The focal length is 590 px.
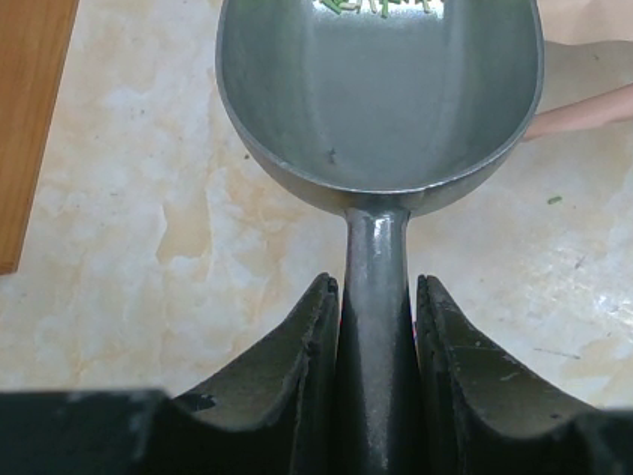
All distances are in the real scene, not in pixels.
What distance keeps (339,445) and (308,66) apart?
110mm

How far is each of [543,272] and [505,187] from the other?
0.042 metres

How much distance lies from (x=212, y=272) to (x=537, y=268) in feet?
0.511

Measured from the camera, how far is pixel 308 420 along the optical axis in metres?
0.087

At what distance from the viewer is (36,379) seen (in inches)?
12.94

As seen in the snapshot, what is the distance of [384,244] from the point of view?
13.0cm

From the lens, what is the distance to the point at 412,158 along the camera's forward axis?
0.539 ft

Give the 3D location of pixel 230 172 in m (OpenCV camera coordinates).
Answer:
(-0.042, -0.032, 0.296)

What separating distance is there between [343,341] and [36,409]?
0.307 ft

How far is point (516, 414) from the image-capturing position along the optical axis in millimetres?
71

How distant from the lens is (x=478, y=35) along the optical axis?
0.165m

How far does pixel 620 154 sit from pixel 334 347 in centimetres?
18.6

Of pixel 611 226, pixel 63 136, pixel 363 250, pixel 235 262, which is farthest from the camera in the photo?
pixel 63 136

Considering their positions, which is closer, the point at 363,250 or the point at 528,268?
the point at 363,250

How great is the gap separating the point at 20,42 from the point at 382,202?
0.242 metres

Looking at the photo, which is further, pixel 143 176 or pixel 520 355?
pixel 143 176

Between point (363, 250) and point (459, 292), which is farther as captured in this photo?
point (459, 292)

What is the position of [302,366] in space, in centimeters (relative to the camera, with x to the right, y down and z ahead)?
(-0.2, 2.0, 9.2)

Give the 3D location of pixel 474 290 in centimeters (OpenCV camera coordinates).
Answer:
(7.2, 2.4, 26.2)

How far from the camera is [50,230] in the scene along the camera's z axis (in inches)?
12.81

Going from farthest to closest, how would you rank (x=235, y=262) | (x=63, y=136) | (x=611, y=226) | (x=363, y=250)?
(x=63, y=136), (x=235, y=262), (x=611, y=226), (x=363, y=250)

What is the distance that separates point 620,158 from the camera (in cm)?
24.3

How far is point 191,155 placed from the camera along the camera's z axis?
0.989 ft
